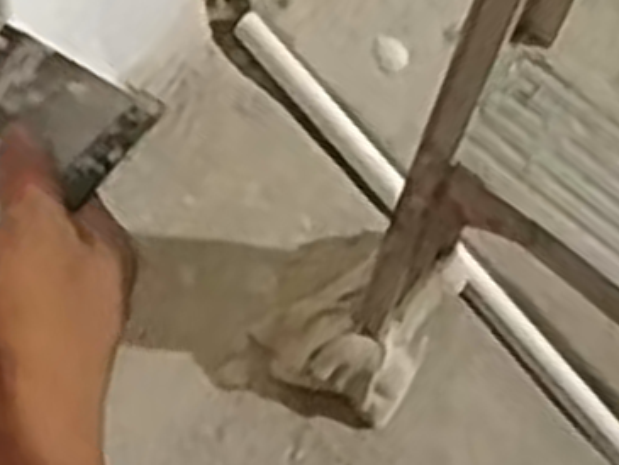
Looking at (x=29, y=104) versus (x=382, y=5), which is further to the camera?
(x=382, y=5)

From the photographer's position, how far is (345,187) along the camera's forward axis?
89.7 centimetres

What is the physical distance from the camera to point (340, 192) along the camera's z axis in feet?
2.938

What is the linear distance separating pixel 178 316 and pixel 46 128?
0.385m

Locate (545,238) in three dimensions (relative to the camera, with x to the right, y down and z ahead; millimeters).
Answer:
(109, 3, 624)

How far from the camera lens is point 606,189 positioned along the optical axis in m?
0.622

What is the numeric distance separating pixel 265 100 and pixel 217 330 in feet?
0.527

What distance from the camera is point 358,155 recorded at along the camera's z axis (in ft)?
2.964

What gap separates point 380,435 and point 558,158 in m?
0.277

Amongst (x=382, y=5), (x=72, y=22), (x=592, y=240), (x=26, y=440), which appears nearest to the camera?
(x=26, y=440)

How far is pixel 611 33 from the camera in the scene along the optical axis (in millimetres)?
920

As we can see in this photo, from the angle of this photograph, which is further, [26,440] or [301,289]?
[301,289]

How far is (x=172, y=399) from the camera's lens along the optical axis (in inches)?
33.14

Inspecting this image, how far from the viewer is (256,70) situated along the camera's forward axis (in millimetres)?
915

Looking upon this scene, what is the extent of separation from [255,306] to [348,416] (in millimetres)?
93

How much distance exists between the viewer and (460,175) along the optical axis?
0.639 m

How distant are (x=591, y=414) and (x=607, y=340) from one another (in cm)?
4.9

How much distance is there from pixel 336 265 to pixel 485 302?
0.099m

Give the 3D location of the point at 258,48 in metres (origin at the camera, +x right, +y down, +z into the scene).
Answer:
(-0.034, -0.124, 0.919)

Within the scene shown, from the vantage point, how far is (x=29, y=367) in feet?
1.319

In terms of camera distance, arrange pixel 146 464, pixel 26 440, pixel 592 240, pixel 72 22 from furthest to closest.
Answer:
pixel 146 464, pixel 72 22, pixel 592 240, pixel 26 440

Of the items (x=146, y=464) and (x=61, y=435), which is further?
(x=146, y=464)

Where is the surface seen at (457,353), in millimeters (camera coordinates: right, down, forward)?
(94, 77, 853)
